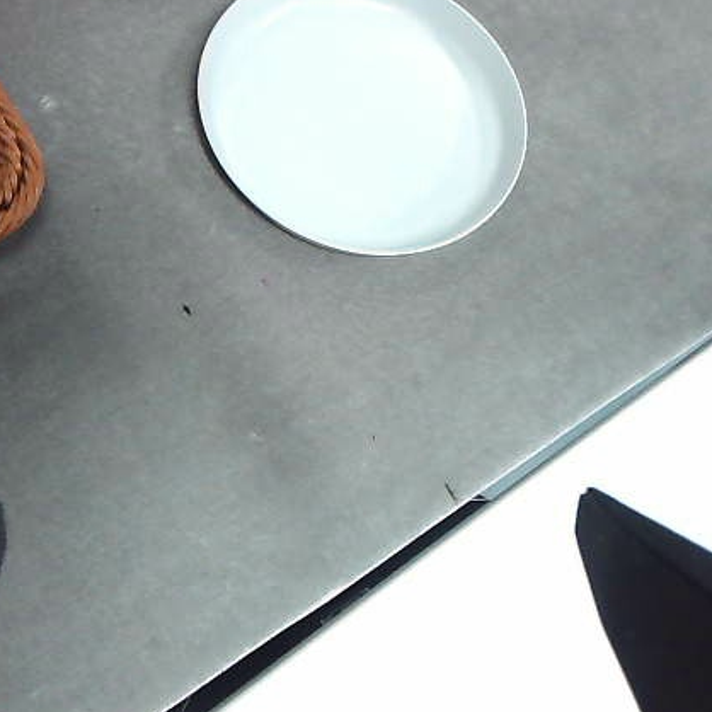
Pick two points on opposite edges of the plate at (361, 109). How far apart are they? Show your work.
Real size ≈ 18.6 cm
Opposite edges: (200, 109), (523, 109)
Size in the image = 523 - 200 = 323 px
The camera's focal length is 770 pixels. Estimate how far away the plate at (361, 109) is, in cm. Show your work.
Distance = focal length · real size / size in the image = 770 · 18.6 / 323 = 44.3 cm
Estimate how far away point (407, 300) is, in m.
0.410
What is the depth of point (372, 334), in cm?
40.0
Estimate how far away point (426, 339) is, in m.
0.405
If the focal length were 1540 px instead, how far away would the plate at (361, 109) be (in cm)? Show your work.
Distance = focal length · real size / size in the image = 1540 · 18.6 / 323 = 88.7 cm
